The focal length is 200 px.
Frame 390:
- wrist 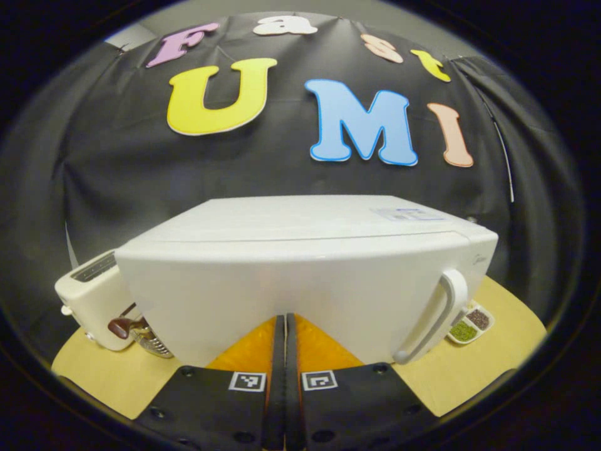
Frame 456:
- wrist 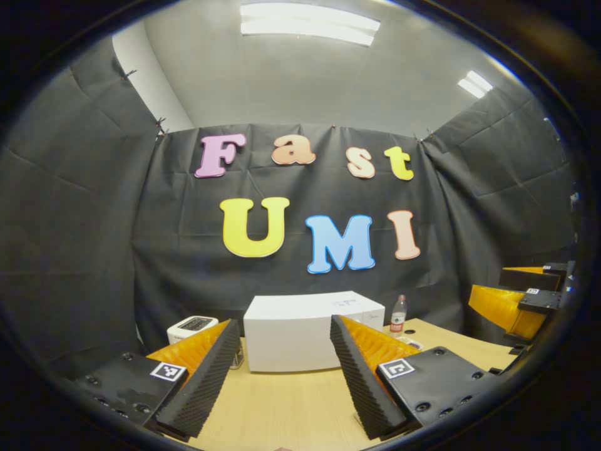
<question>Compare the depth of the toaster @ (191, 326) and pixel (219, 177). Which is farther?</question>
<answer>Pixel (219, 177).</answer>
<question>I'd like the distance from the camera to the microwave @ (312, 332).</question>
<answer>51.3 cm.</answer>
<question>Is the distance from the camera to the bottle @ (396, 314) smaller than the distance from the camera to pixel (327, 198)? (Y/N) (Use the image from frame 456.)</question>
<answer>Y.</answer>
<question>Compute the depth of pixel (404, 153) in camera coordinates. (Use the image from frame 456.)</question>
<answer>130.6 cm.</answer>
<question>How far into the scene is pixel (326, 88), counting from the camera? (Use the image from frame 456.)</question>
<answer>183.0 cm.</answer>
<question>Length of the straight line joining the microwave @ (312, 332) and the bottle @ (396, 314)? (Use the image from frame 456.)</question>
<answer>46.1 cm.</answer>
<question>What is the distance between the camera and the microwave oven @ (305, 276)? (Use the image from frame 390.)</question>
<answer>13.6 cm.</answer>
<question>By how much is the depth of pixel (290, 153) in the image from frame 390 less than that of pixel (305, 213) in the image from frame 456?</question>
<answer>53.6 cm.</answer>
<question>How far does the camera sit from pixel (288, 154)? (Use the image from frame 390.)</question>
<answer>49.9 cm.</answer>
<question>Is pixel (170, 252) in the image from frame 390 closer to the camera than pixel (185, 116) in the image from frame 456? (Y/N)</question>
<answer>Y.</answer>
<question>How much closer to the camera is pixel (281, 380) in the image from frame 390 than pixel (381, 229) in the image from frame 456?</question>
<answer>101.2 cm.</answer>
